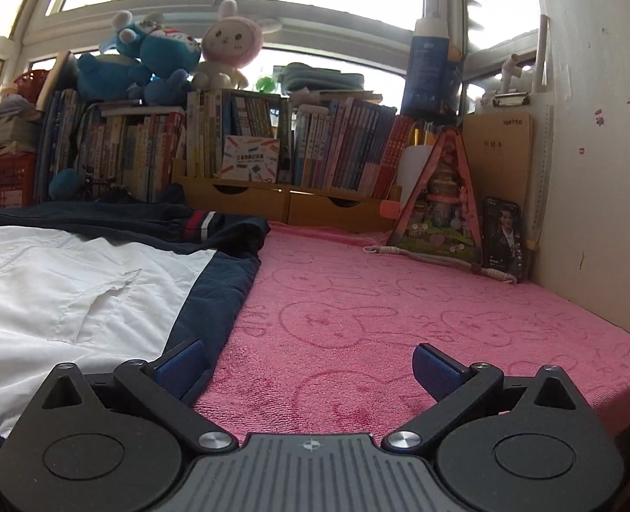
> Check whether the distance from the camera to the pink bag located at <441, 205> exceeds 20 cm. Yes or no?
Yes
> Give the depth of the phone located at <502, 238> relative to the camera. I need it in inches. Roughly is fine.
Estimated at 19 in.
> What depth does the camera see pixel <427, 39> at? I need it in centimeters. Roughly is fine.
That's 61 cm.
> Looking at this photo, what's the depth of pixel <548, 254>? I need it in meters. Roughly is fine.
Somewhere near 0.46 m.
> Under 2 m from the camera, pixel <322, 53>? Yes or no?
Yes
